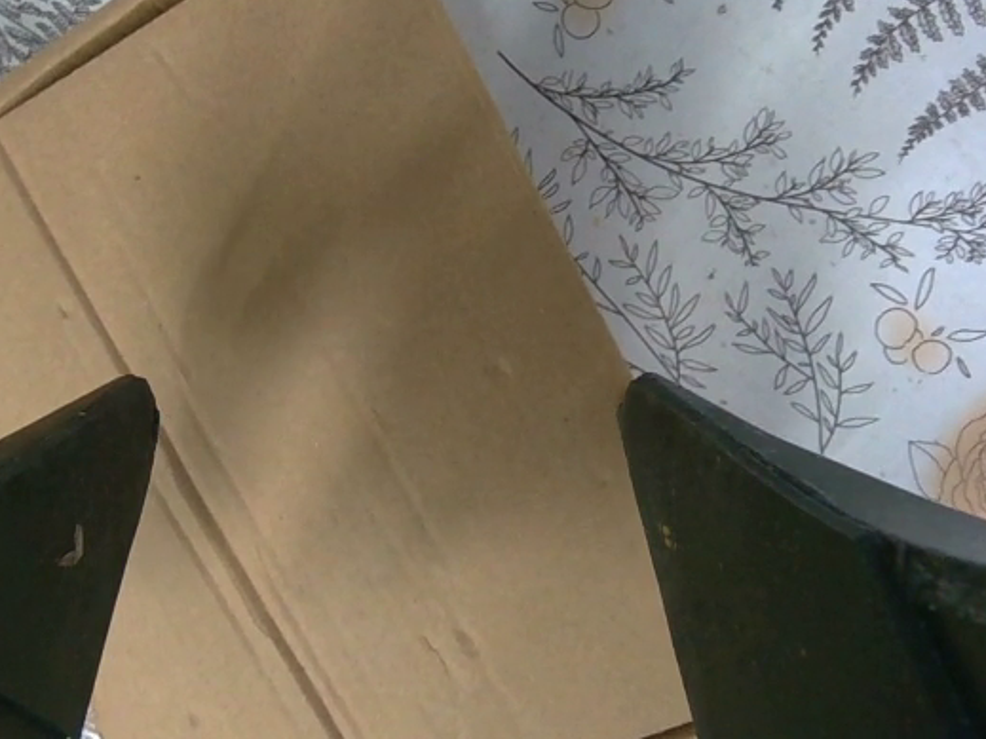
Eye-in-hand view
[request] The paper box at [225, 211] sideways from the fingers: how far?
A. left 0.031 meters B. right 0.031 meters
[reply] A
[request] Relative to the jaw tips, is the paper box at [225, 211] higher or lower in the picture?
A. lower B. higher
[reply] B
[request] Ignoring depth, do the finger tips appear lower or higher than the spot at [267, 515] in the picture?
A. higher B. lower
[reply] A
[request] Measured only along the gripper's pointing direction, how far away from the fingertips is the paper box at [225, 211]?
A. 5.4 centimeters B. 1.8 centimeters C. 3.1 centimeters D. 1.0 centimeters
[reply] C
